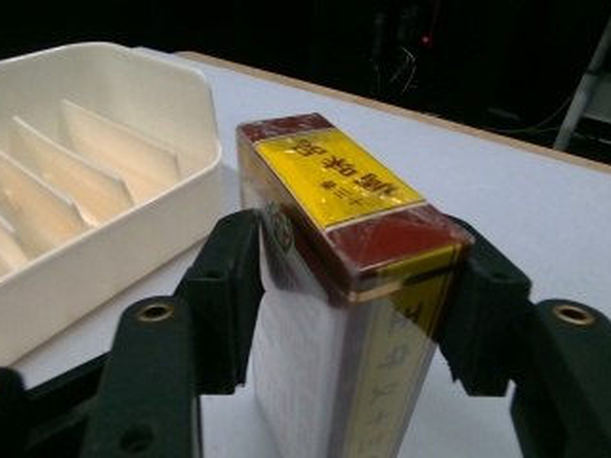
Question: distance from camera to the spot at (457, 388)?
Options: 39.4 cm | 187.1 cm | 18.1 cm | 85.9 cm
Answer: 18.1 cm

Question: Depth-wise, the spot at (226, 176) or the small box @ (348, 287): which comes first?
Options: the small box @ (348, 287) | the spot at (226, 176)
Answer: the small box @ (348, 287)

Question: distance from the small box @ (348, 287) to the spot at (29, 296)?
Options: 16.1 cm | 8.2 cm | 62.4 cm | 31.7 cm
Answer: 16.1 cm

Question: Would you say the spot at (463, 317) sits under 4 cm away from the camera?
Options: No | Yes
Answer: No

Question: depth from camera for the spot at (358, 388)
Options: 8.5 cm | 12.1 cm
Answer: 8.5 cm

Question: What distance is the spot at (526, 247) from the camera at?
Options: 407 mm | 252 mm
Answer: 252 mm

